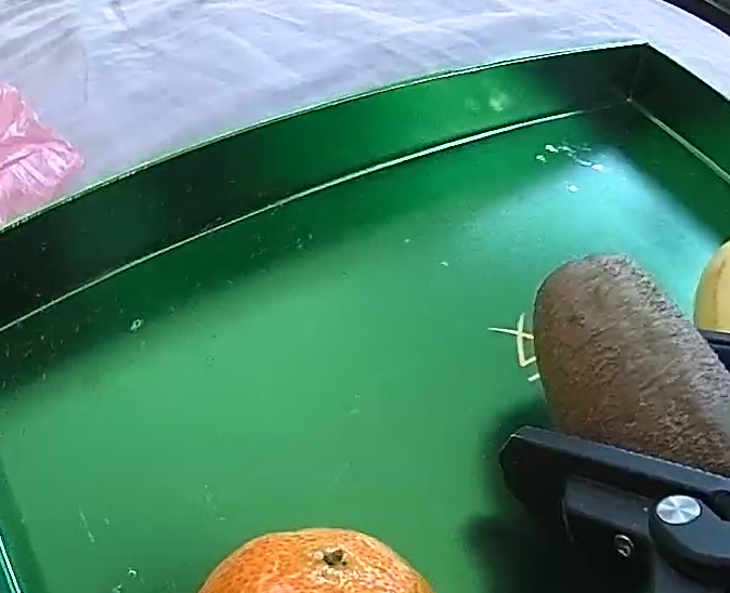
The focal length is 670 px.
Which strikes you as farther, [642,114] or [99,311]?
[642,114]

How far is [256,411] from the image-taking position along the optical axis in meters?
0.157

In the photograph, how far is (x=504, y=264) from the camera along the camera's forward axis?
0.648 feet

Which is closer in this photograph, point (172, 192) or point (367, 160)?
point (172, 192)

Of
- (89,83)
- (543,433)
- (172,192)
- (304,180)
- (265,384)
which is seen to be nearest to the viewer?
(543,433)

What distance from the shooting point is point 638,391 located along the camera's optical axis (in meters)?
0.122

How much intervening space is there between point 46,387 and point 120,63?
183 mm

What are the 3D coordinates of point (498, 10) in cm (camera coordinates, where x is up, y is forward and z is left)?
(16.1, 33.9, -7.4)

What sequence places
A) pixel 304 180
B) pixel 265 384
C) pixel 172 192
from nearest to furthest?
pixel 265 384 < pixel 172 192 < pixel 304 180

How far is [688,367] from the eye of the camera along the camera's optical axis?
12.2 cm

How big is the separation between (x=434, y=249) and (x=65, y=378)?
11.1 cm

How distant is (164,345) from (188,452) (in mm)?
34

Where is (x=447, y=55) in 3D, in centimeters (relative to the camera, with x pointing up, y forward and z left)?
(11.1, 28.7, -3.8)

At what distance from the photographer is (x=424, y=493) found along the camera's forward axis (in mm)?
144

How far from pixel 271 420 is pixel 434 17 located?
0.814 feet

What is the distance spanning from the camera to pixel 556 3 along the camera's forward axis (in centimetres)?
36.0

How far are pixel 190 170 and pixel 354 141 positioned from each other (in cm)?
5.6

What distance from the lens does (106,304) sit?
17.8 cm

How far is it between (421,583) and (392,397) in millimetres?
65

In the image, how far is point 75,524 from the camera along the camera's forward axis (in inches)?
5.27

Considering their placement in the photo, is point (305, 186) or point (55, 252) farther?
point (305, 186)

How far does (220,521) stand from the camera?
0.137m

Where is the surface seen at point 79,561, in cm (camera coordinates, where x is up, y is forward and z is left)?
(-5.6, 12.8, 6.3)
